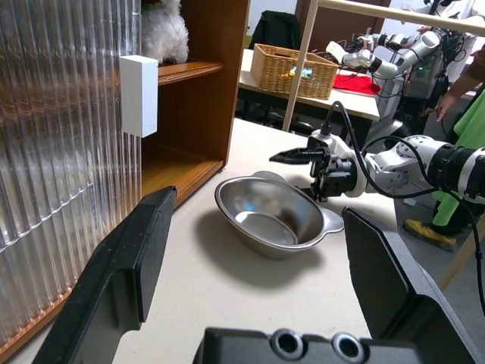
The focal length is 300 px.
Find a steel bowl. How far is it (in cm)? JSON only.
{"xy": [278, 221], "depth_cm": 40.0}
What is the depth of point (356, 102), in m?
1.079
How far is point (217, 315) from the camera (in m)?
0.262
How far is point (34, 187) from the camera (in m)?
0.166
